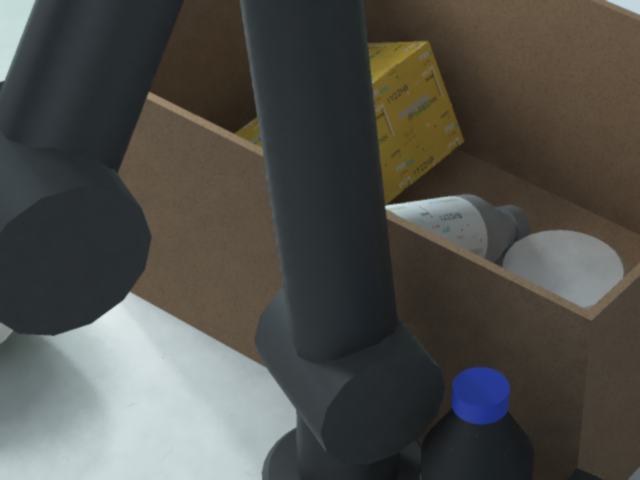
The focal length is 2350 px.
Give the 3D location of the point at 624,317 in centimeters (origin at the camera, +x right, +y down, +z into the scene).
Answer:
(16.8, 4.3, 130.1)

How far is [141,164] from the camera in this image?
1.460m

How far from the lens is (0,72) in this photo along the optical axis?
114.54 inches

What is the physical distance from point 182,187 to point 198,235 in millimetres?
34

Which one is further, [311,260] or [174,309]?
[174,309]

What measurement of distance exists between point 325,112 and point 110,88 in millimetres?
188

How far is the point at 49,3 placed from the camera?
3.254 feet

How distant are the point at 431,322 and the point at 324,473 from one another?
107 millimetres

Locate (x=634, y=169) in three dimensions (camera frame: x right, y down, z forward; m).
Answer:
(0.207, -0.046, 1.552)

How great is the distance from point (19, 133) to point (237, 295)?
49.2 centimetres

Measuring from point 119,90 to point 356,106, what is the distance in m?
0.200

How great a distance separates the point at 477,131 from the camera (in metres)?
1.632

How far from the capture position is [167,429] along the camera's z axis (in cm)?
144.5

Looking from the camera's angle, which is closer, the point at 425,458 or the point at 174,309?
the point at 425,458

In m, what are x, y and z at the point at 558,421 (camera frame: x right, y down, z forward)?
(0.134, 0.102, 1.328)

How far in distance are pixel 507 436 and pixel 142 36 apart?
365 mm

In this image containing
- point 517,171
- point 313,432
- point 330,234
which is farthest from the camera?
point 517,171

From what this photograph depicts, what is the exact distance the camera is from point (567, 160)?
1589 millimetres

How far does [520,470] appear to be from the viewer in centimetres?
125.6

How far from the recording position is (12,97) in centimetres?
99.3

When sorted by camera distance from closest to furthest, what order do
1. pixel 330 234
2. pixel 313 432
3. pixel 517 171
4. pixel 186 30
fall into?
pixel 330 234, pixel 313 432, pixel 186 30, pixel 517 171

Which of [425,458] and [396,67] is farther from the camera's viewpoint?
[396,67]

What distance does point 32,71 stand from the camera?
98.8 centimetres
